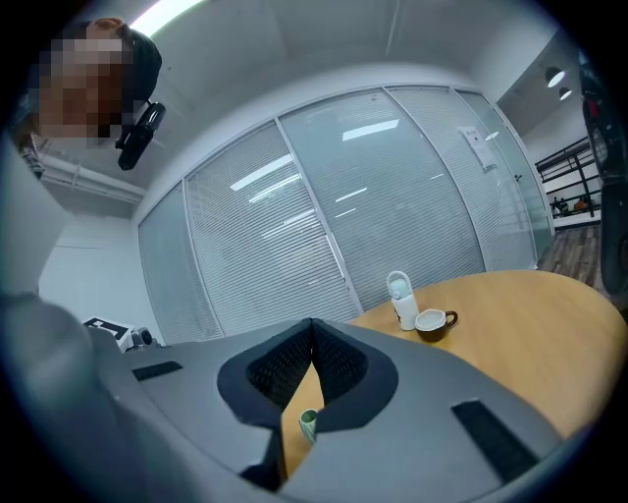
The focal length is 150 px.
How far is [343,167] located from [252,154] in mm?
745

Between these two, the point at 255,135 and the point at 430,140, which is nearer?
the point at 430,140

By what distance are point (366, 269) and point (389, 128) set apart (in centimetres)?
111.5

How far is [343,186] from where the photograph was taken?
3.072 ft

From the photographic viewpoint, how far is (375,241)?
898 millimetres

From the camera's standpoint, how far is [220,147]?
3.493ft

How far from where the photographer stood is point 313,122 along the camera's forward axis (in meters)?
0.986

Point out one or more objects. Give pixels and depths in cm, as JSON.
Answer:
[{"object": "white vessel", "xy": [400, 299], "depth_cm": 45.5}, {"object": "cup", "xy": [432, 321], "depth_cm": 34.7}]

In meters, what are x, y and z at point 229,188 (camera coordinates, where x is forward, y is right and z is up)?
(1.047, -0.693, 0.489)

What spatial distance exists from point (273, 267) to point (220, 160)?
1.085m

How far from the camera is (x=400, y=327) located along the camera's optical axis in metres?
0.473

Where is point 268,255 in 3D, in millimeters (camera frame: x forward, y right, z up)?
(979, -319, -47)

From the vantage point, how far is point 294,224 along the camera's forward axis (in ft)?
3.174

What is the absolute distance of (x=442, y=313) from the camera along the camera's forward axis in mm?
343

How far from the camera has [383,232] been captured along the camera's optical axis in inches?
35.18

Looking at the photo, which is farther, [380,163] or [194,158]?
[194,158]

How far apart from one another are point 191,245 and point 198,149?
1.001 m
